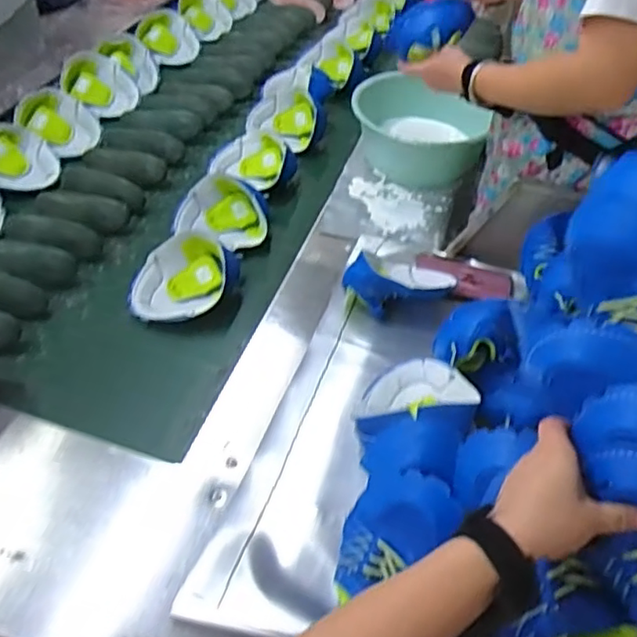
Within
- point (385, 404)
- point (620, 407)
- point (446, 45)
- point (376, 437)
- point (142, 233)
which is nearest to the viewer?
point (620, 407)

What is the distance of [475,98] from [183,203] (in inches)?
21.90

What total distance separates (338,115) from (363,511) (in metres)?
1.073

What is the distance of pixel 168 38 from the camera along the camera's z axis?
1.539 metres

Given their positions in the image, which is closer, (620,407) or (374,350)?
(620,407)

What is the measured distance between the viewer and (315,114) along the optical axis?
4.456 ft

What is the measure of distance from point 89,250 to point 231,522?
2.094ft

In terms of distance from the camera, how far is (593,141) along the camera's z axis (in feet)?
2.872

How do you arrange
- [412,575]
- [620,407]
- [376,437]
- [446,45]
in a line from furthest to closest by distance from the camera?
[446,45] > [376,437] > [620,407] > [412,575]

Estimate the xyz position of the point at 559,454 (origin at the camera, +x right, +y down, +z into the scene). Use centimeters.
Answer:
(17.5, 9.8, 42.9)

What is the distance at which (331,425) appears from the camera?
86.5cm

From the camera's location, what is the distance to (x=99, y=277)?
3.407 feet

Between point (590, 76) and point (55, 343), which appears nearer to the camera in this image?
point (590, 76)

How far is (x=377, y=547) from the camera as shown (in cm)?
62.2

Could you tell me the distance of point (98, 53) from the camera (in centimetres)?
139.2

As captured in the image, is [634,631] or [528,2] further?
[528,2]

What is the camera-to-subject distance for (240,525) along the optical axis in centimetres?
72.0

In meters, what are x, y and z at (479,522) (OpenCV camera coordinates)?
(0.109, 0.139, 0.404)

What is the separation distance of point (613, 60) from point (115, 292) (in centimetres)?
80.3

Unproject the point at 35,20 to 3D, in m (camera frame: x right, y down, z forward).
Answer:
(-0.697, -0.734, 1.470)

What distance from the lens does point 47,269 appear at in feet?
3.365

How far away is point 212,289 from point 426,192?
0.502m

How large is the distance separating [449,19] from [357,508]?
2.478 feet
